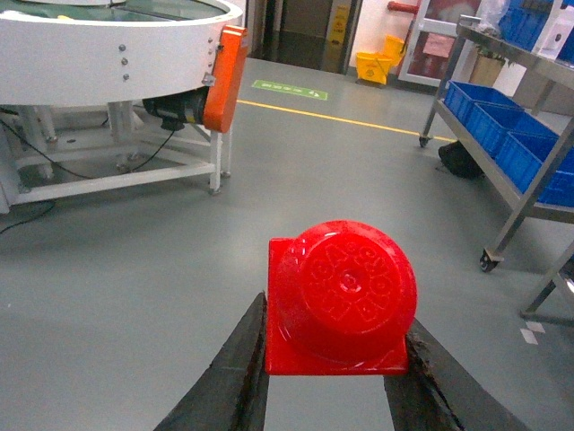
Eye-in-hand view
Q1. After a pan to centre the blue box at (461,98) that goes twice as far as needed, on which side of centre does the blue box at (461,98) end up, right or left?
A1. left

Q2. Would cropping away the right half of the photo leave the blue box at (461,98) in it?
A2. no

